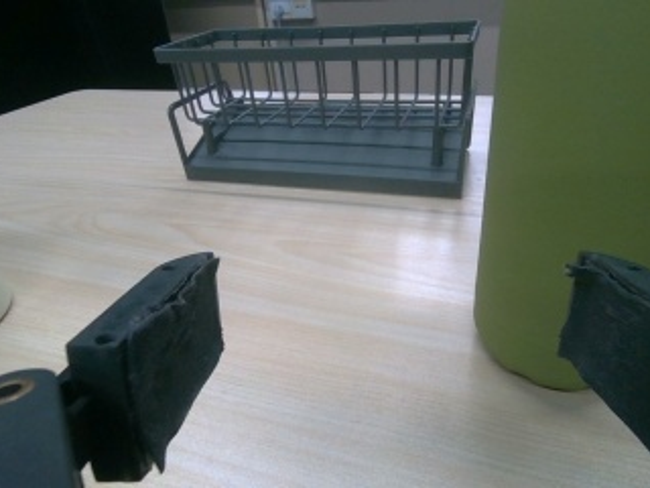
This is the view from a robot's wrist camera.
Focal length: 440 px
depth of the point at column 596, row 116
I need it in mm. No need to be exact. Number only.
117
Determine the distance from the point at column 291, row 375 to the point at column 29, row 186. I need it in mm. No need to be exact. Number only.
336
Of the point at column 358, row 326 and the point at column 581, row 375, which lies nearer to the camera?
point at column 581, row 375
